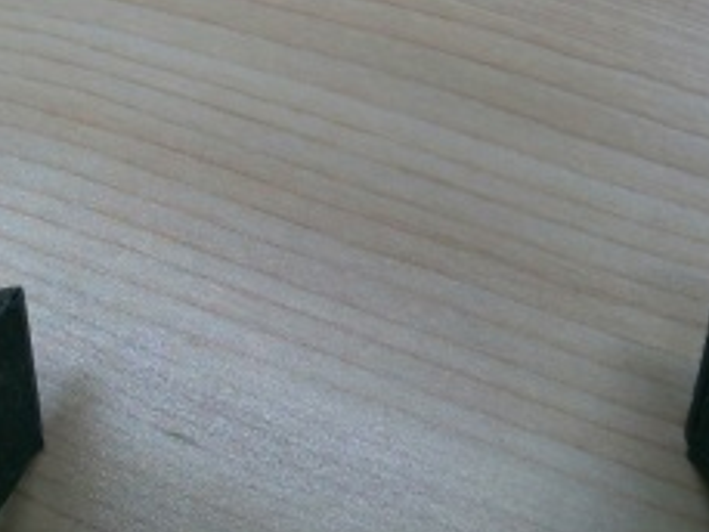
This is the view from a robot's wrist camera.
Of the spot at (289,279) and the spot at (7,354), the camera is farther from the spot at (289,279).
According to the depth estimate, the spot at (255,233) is 4.3 in from the camera.
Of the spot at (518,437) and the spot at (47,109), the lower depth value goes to the spot at (518,437).
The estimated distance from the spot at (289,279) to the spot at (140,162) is 1.4 in.
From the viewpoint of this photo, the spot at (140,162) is 4.5 in away.
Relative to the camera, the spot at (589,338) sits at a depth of 4.1 in.
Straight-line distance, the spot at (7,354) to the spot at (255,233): 1.8 in.
